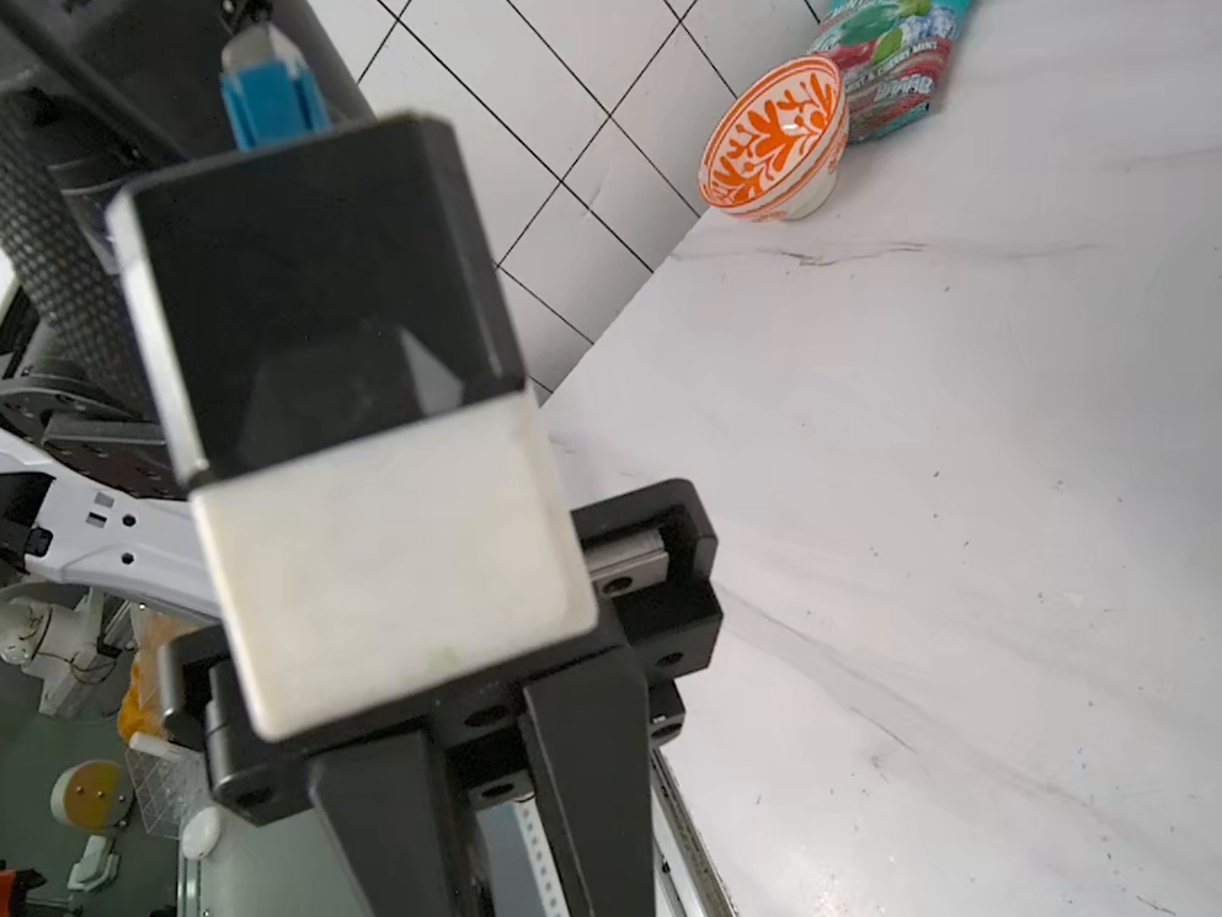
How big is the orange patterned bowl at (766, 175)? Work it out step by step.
Physical span ≈ 12.0 cm
Edge pixels: (753, 220), (801, 57)
Apparent span = √((801 - 753)² + (220 - 57)²) = 170 px
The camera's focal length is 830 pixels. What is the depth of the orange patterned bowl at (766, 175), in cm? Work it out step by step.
Distance = focal length × physical span / apparent span = 830 × 12.0 / 170 = 58.6 cm
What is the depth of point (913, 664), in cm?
42.8
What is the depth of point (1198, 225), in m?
0.408
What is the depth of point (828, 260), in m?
0.572
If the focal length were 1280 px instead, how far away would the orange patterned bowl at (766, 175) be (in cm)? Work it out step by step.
Distance = focal length × physical span / apparent span = 1280 × 12.0 / 170 = 90.4 cm
